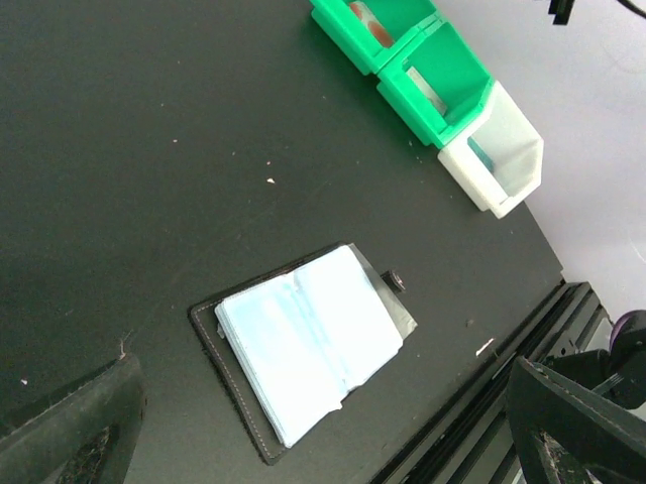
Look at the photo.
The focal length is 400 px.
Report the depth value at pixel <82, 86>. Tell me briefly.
It's 10.3 inches away.
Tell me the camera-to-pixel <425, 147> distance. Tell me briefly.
I'd estimate 20.4 inches.
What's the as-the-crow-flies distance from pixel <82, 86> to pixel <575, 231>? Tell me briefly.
The distance is about 28.9 inches.
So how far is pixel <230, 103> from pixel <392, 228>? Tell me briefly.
Looks like 7.6 inches.
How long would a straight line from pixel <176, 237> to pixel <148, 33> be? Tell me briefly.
My estimate is 7.1 inches.
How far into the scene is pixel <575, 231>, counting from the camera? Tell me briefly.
Close to 26.8 inches.
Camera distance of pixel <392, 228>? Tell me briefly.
Estimated at 15.8 inches.
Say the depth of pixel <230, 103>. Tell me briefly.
Somewhere near 13.3 inches.
